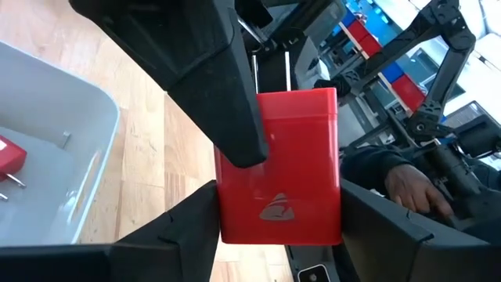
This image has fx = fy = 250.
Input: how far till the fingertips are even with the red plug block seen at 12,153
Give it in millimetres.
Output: The red plug block seen at 12,153: 68 mm.
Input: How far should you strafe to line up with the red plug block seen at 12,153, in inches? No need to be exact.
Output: That's 7 in left.
